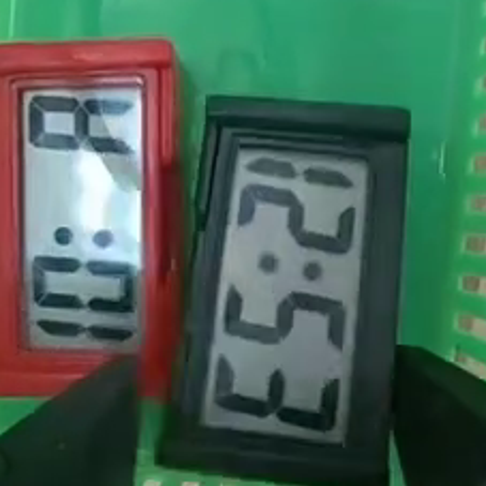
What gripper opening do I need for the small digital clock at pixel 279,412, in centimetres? 3.1 cm
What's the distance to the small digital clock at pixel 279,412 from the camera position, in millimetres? 101 mm
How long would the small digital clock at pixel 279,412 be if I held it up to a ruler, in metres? 0.056 m
